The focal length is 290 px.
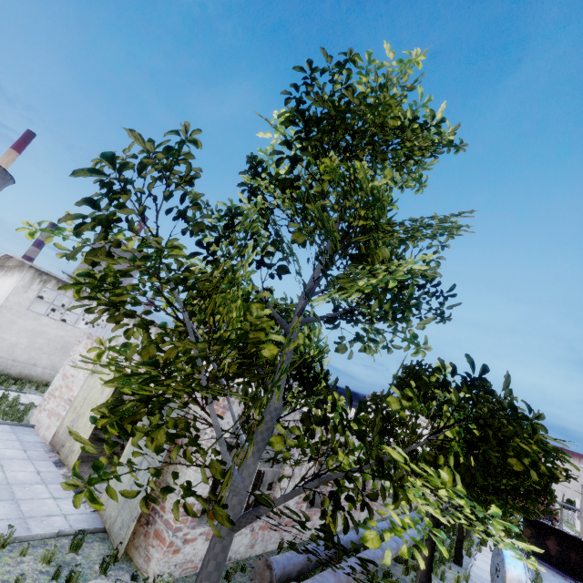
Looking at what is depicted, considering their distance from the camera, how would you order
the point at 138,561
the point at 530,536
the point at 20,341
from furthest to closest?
the point at 530,536, the point at 20,341, the point at 138,561

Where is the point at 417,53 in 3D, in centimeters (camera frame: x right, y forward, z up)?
(182, 420, 343)

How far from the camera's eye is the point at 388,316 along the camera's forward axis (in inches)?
178

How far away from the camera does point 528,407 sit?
8.40 feet

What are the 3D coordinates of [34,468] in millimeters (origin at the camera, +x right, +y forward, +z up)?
(-9345, 10586, -6434)

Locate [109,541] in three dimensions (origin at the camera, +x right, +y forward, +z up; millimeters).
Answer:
(-5134, 8234, -7064)

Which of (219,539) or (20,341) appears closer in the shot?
(219,539)

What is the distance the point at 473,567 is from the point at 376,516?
227 inches

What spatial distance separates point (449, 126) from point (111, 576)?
12.5 m

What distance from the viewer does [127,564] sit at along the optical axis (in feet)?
25.1

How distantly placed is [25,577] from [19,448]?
755 centimetres

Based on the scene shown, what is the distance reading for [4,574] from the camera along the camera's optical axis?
6094 mm

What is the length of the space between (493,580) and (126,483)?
1886 centimetres

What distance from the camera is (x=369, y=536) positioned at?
3049mm

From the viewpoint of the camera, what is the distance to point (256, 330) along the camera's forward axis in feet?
7.54

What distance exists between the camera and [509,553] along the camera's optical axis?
48.3 feet

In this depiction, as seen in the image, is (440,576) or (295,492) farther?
(440,576)

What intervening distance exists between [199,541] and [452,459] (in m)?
8.24

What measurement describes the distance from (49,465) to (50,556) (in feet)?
19.2

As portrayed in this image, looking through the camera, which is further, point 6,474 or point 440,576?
point 440,576

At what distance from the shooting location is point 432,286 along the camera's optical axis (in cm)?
483

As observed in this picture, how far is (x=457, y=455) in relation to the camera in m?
3.06

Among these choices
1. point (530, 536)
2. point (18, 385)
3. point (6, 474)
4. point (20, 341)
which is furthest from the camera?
point (530, 536)
